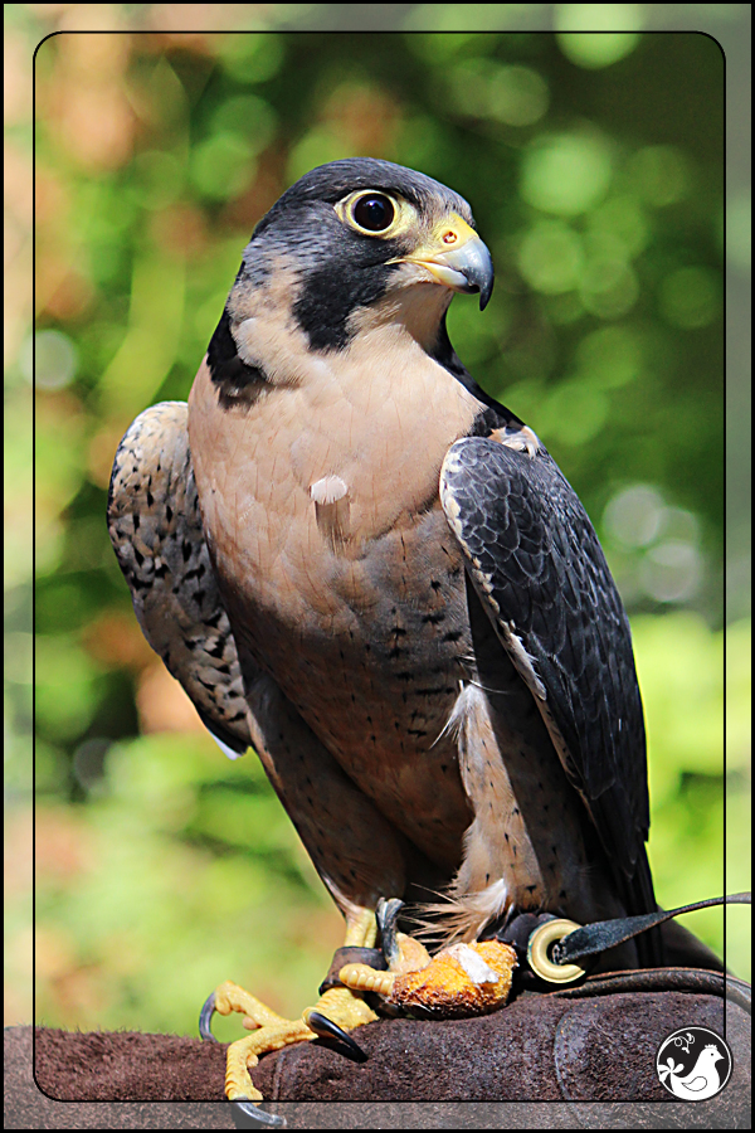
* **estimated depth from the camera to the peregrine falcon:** 18.4 inches
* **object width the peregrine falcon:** 5.8 inches
